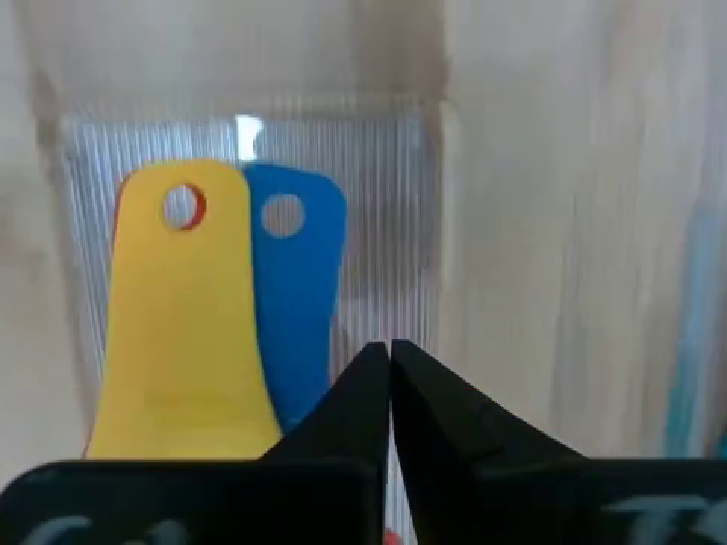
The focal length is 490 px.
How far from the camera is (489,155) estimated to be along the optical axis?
159mm

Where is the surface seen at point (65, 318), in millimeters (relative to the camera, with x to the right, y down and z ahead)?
(-102, 16, 163)

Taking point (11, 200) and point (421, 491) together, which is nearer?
point (421, 491)

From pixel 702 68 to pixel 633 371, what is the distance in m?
0.102

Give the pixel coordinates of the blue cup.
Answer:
(294, 288)

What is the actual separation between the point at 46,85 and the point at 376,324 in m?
0.129

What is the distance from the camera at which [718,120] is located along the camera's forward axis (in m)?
0.161

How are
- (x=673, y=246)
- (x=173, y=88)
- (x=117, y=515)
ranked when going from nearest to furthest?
(x=117, y=515), (x=173, y=88), (x=673, y=246)

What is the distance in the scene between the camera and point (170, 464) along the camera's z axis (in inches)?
1.37

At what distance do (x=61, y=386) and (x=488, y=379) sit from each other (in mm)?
152

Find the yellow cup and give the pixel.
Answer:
(182, 327)

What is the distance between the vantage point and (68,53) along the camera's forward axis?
144mm

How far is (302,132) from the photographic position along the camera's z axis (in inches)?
6.05

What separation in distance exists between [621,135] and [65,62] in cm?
17.5

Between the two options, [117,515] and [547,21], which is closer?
[117,515]

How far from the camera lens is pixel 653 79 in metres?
0.157

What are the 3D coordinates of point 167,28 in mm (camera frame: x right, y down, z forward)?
(-59, -73, 145)

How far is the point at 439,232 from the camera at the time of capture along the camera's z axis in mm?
164

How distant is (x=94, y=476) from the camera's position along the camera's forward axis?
0.034 meters
